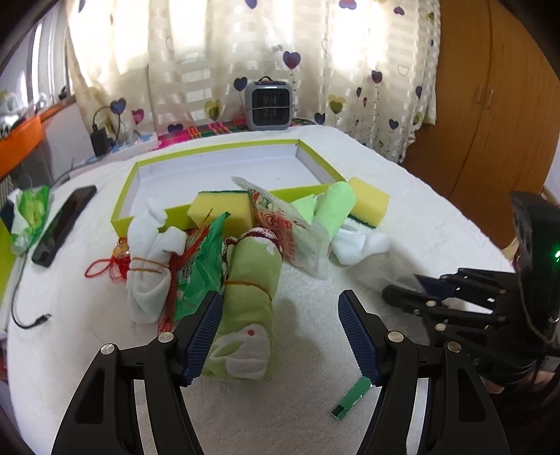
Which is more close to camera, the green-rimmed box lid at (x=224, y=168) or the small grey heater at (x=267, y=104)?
The green-rimmed box lid.

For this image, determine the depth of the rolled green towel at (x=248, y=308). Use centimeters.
12.1 centimeters.

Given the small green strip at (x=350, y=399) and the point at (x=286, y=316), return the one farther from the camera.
The point at (x=286, y=316).

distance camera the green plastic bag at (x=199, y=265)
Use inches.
5.3 inches.

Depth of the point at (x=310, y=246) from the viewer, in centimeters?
16.7 centimeters.

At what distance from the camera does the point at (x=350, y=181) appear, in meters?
0.252 meters.

